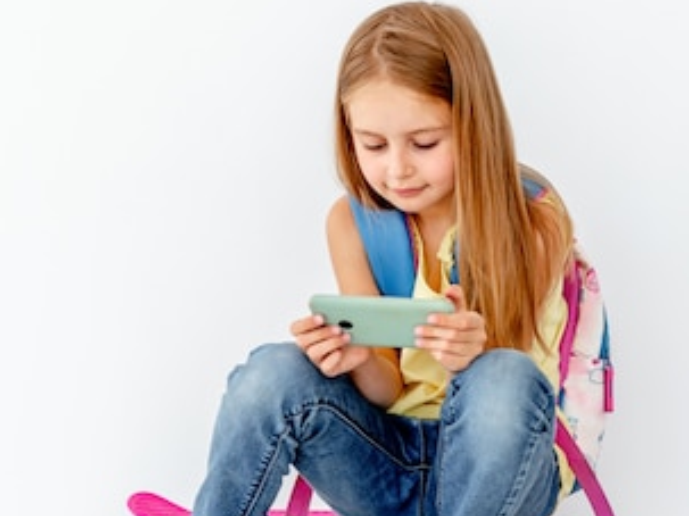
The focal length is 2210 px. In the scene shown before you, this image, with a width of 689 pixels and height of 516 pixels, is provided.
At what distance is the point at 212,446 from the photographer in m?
2.18

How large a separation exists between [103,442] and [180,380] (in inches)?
4.6

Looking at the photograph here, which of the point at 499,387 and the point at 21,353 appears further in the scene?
the point at 21,353

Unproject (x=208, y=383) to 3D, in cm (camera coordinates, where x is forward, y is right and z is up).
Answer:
(248, -15, -14)

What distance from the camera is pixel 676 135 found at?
238 cm

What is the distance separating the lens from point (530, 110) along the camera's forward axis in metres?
2.39

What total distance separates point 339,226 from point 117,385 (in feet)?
1.26

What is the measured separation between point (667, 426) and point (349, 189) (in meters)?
0.47

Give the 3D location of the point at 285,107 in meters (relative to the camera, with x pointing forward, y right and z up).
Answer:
(2.43, -0.06, 0.16)

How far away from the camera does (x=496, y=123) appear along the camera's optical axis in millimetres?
2182

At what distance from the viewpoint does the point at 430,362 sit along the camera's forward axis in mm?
2252

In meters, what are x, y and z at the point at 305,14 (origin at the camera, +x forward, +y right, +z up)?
(2.41, -0.04, 0.26)

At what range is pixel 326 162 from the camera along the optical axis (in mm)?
2432

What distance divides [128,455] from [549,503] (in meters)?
0.55

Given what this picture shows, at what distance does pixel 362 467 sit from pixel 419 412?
0.10 m

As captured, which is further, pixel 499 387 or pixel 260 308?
pixel 260 308

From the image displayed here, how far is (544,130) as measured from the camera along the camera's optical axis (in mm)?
2394

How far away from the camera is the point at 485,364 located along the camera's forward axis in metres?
2.11

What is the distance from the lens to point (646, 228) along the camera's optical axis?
2399 mm

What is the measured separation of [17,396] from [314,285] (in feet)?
1.20
